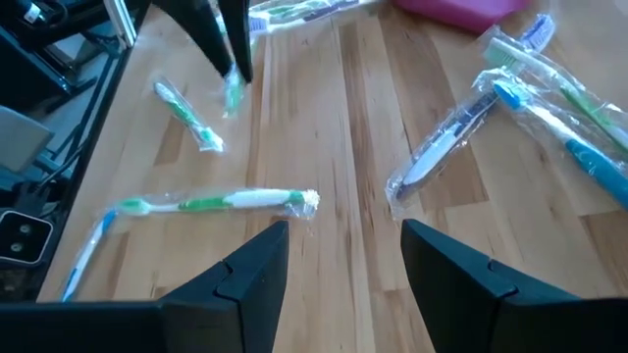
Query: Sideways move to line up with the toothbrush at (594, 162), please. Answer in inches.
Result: right by 6.1 inches
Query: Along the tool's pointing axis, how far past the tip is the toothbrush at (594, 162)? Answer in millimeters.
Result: 87 millimeters
